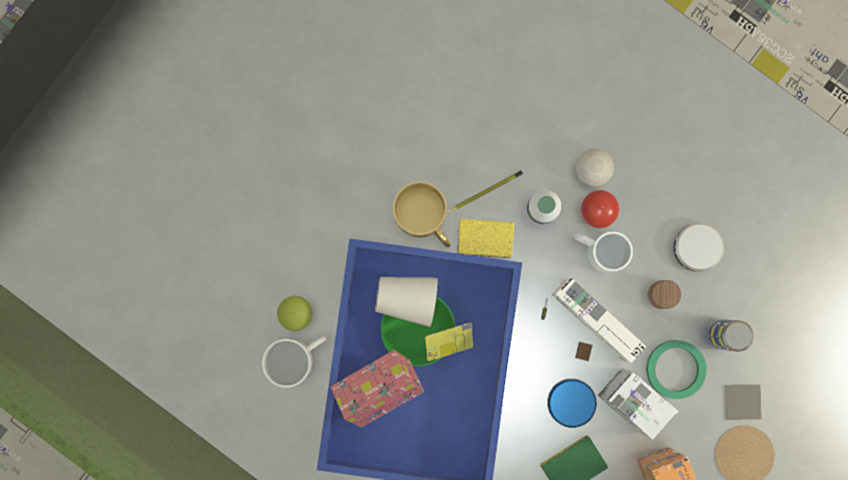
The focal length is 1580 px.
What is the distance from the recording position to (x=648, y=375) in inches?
108.76

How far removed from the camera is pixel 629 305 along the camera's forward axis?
278.9cm

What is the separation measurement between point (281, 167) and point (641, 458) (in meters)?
0.811

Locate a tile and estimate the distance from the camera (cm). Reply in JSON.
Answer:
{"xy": [743, 402], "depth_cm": 277.7}

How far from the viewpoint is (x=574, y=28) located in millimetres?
2811

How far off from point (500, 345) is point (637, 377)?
277mm

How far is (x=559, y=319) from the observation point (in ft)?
9.148

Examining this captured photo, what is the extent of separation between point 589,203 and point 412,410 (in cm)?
47.6

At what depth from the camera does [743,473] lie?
109.15 inches

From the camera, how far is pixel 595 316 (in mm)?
2693

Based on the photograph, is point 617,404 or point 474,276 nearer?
point 617,404

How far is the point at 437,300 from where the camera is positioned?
276.6 cm

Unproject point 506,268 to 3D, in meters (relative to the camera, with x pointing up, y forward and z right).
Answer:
(-0.050, 2.754, 0.143)

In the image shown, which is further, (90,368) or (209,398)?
(90,368)

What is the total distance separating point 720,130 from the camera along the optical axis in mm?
2803

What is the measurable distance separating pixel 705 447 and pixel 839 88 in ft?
3.903

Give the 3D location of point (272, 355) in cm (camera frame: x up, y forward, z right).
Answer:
(-20.3, 278.2, -26.6)

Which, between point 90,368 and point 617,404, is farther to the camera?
point 90,368

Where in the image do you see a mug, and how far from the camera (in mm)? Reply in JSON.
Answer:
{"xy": [607, 251], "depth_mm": 2790}
